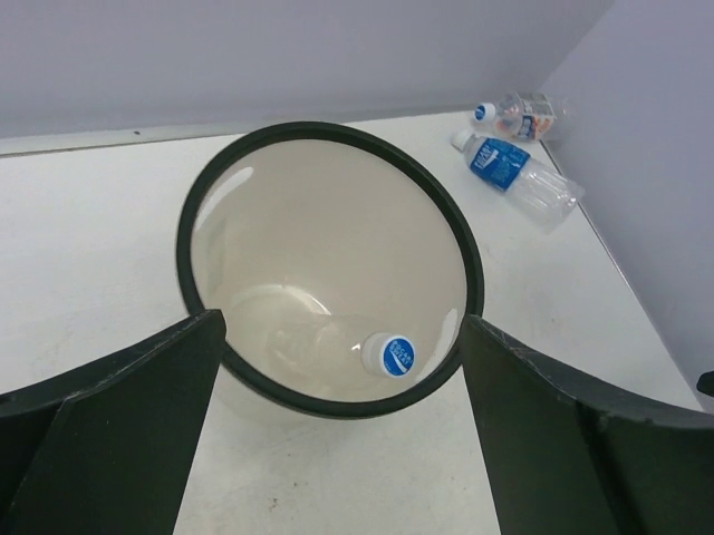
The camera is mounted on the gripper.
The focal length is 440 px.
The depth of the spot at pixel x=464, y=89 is 75.9 centimeters.
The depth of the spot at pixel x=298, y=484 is 43.5 centimeters.
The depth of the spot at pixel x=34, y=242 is 44.6 centimeters.
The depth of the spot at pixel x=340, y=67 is 60.7 centimeters.
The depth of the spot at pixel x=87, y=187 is 49.0 centimeters.
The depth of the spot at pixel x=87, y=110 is 51.0 centimeters.
